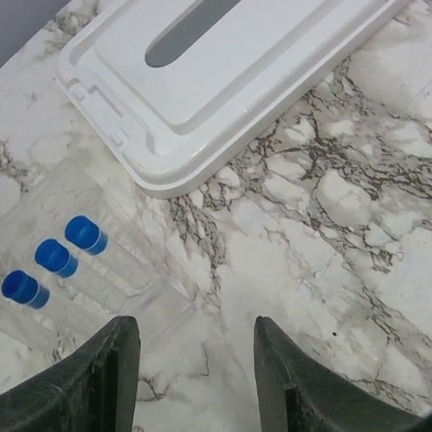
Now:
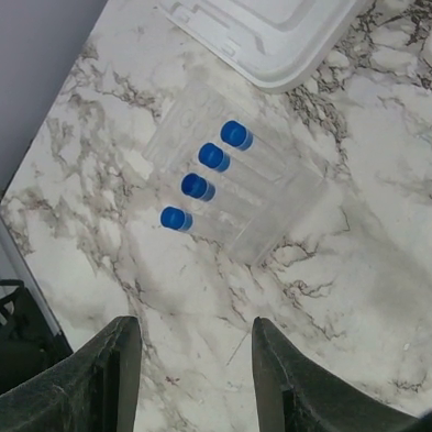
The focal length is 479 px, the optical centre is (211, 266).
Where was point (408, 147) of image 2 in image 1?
[287, 291]
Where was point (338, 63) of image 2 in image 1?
[228, 180]
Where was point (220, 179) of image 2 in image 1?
[61, 285]
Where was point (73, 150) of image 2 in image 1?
out of view
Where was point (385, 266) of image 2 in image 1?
[241, 430]
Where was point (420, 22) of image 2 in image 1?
[317, 159]
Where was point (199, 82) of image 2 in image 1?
[79, 166]
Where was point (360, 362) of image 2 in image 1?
out of view
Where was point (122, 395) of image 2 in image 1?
on the gripper
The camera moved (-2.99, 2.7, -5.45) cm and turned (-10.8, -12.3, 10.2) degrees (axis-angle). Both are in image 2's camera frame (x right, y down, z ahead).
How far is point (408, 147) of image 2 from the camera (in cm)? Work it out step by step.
Same point in image 1: (287, 291)
Lens distortion: small
Corrected for the turn = (287, 291) rotated by (10.8, 12.3, -10.2) degrees = (394, 175)
Parallax in y = 175 - 147 = 28 px
Pixels from centre = 175 - 266 = -91 px
Depth = (focal length * move down - pixels from centre * move ahead) / parallax = (479 * 2.7 - (-91) * (-5.45)) / 28 = (1293.3 - 495.95) / 28 = 797.35 / 28 = 28.5 cm
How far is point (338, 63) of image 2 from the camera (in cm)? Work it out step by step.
Same point in image 1: (228, 180)
Lens distortion: small
Corrected for the turn = (228, 180) rotated by (10.8, 12.3, -10.2) degrees = (311, 67)
Parallax in x = 311 - 338 = -27 px
Pixels from centre = 311 - 211 = 100 px
Depth = (focal length * move right - pixels from centre * move ahead) / parallax = (479 * (-2.99) - 100 * (-5.45)) / (-27) = (-1432.21 - (-545)) / (-27) = -887.21 / (-27) = 32.9 cm
